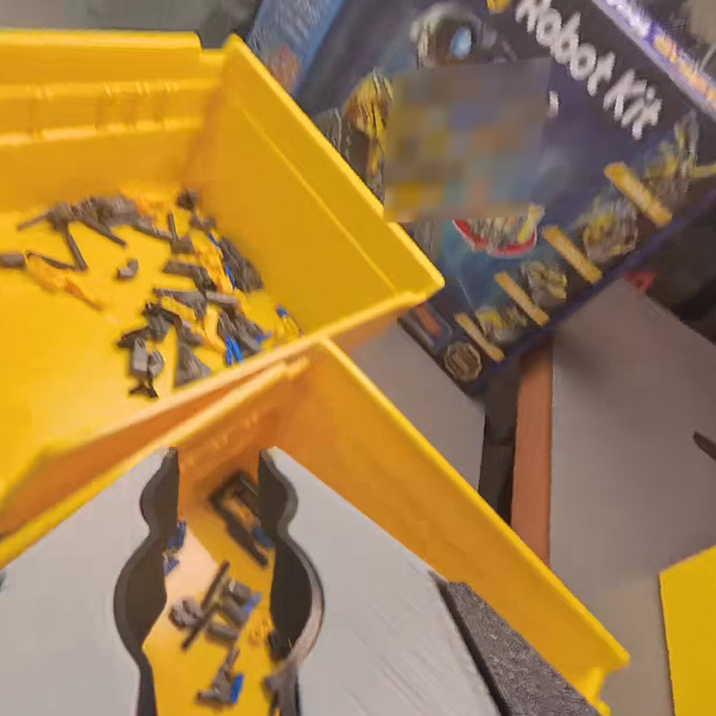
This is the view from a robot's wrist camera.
distance the point at (630, 148) and the point at (155, 235)
Answer in m. No need to be exact. Answer in a sentence. A straight line from the point at (630, 148) to the point at (155, 235) would be 0.29 m long.
In this image, which is closer: the point at (155, 235) or the point at (435, 671)? Answer in a sentence. Between the point at (435, 671) and the point at (155, 235), the nearer to the camera turns out to be the point at (435, 671).
Given the point at (501, 409) and the point at (631, 639), return the one farther from the camera. Answer in a sentence. Looking at the point at (501, 409) and the point at (631, 639), the one further back is the point at (501, 409).
What depth would a depth sensor at the camera report for the point at (61, 176), in m? No need to be exact. Tell me briefly. The camera depth at the point at (61, 176) is 0.41 m.
Could you work out the distance between the point at (61, 176) and the point at (631, 639), in m? No need to be exact. Answer in a sentence. The segment joining the point at (61, 176) and the point at (631, 639) has a length of 0.44 m.
How far off is the point at (683, 347) from whoever took this picture, in m? No need to be exact. Answer in a sentence. The distance between the lens and the point at (683, 347) is 0.68 m.
what is distance between the point at (683, 347) and the point at (501, 409)
Answer in m. No need to be exact. Answer in a sentence. The estimated distance from the point at (501, 409) to the point at (683, 347) is 0.21 m.
depth from camera for the point at (630, 148)
Answer in m. No need to be exact. Answer in a sentence. Relative to the camera, the point at (630, 148) sits at a depth of 0.45 m.
